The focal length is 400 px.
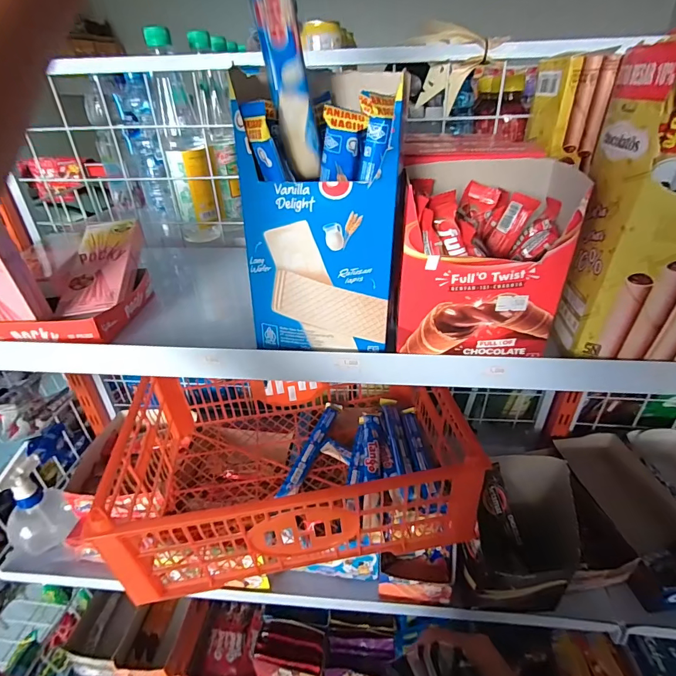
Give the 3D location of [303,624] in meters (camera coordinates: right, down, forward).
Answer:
(-0.066, 0.540, 0.747)

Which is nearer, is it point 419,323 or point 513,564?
point 419,323

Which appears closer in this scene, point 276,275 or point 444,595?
point 276,275

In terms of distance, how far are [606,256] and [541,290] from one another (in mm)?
49

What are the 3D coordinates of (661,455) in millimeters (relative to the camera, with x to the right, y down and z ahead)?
(576, 210, 707)

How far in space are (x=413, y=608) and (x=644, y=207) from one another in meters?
0.540

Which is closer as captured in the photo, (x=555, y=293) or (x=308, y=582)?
(x=555, y=293)

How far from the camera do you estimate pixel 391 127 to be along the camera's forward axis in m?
0.235

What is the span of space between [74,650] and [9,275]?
0.836 metres

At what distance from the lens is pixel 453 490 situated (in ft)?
1.443

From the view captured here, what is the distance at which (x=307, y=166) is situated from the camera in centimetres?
27.3

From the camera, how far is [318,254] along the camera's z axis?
0.920 feet

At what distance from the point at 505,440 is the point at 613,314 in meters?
0.563

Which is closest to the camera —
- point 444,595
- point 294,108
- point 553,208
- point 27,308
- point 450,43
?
point 294,108

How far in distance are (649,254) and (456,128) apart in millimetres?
499

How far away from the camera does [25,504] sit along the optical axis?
56.6cm

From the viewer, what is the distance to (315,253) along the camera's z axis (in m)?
0.280

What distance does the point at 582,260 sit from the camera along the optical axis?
0.300 metres

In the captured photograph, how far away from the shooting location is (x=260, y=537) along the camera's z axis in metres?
0.432

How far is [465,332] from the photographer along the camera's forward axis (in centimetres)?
29.6

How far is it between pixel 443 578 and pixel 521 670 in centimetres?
34.6

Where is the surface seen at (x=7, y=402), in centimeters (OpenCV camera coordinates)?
(-77.5, 15.2, 93.0)

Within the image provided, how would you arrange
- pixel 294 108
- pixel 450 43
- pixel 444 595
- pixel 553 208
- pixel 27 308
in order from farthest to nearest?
pixel 444 595, pixel 450 43, pixel 27 308, pixel 553 208, pixel 294 108
